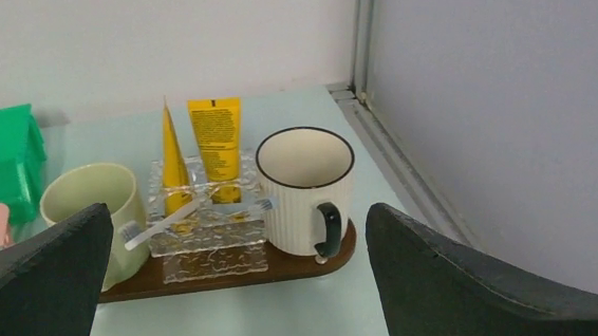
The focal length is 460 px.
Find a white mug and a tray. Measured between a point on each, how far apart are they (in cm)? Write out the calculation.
White mug: at (304, 155), depth: about 45.1 cm
Tray: at (288, 266), depth: about 44.0 cm
Difference across the image: about 10.9 cm
Depth difference = 45.1 - 44.0 = 1.1 cm
Straight-line distance = sqrt(difference across the image^2 + depth difference^2) = sqrt(10.9^2 + 1.1^2) = 11.0 cm
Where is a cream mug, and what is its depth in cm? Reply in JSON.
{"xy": [93, 184], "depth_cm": 44.8}
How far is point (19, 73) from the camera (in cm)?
70.0
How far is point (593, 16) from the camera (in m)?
0.341
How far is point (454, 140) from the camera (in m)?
0.546
